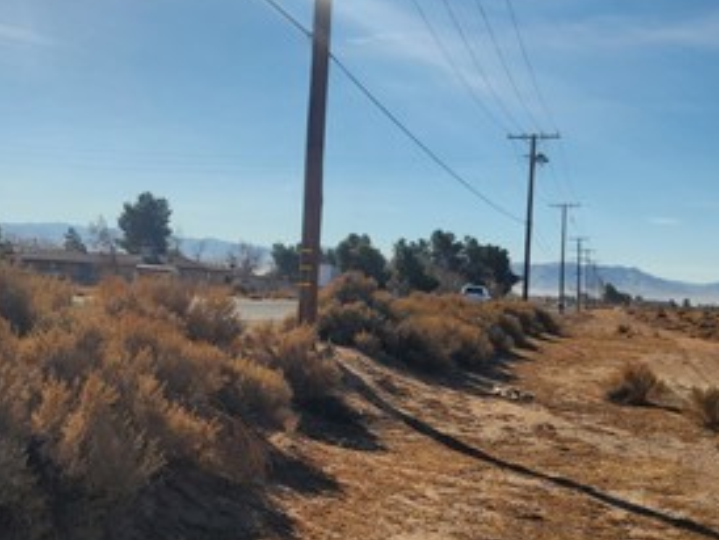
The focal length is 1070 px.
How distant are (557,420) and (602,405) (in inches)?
142

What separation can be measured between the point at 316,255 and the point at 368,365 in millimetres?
3177

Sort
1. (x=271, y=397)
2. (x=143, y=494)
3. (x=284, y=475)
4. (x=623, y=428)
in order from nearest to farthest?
(x=143, y=494) → (x=284, y=475) → (x=271, y=397) → (x=623, y=428)

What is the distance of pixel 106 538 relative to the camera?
24.3 feet

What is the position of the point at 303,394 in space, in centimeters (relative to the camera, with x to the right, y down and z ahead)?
(-81, 175, 1509)

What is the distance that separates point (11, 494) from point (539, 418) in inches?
541

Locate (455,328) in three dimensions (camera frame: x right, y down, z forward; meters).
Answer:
(2.39, 1.52, 28.10)

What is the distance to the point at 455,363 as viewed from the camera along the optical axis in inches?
1039

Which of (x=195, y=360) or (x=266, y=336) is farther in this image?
(x=266, y=336)

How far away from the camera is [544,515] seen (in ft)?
36.4

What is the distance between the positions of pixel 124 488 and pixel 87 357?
2.38m

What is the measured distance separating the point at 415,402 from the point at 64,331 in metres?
8.85

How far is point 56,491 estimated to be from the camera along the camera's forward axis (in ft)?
24.3

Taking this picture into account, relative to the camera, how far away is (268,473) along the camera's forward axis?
10734mm

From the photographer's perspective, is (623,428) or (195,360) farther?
(623,428)

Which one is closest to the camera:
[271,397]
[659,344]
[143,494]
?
[143,494]

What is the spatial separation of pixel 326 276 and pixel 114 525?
72.6 feet

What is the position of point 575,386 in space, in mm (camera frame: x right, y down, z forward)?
(5112, 2795, 26607)

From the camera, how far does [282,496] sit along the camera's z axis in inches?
396

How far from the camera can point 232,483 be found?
9.77m

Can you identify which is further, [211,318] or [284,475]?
[211,318]

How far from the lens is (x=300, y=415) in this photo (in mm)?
14260

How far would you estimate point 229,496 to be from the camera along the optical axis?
9386 mm
